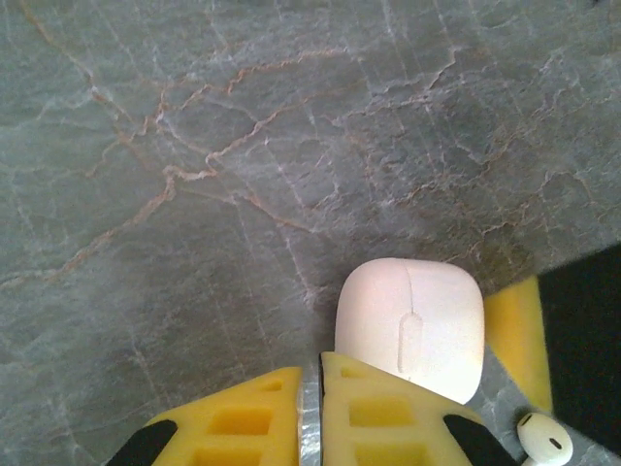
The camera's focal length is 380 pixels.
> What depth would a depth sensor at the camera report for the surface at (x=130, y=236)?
Close to 10.4 cm.
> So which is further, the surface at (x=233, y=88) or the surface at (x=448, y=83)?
The surface at (x=448, y=83) lies farther out.
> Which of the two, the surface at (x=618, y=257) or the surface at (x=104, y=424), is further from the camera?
The farther one is the surface at (x=104, y=424).
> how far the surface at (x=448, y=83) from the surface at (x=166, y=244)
That's roughly 10.9 cm.
